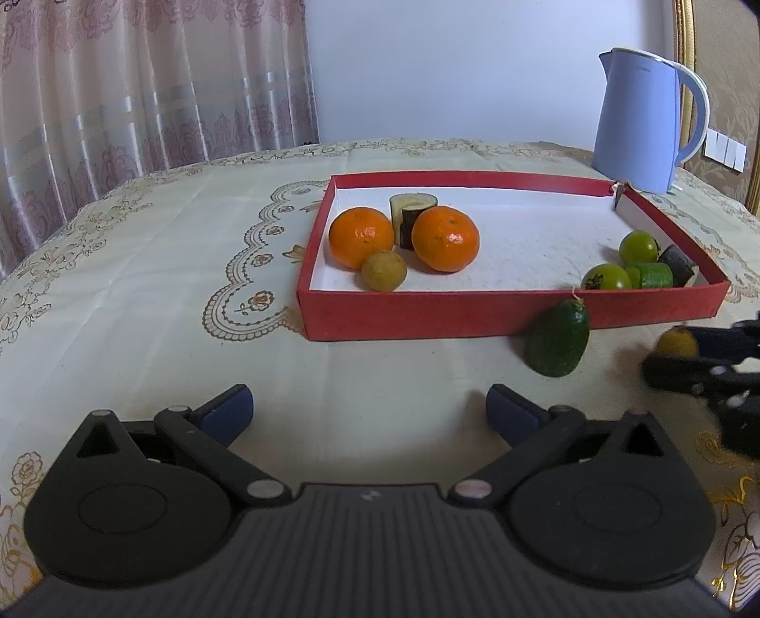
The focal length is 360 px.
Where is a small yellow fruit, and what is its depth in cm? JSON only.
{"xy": [384, 270], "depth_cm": 21.0}
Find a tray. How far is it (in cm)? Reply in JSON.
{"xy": [428, 312], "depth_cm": 17.6}
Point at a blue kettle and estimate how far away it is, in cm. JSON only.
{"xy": [639, 121], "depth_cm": 37.5}
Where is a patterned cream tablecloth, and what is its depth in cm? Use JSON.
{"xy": [166, 266], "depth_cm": 27.1}
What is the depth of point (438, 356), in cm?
18.0
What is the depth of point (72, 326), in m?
0.21
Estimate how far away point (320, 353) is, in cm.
18.6
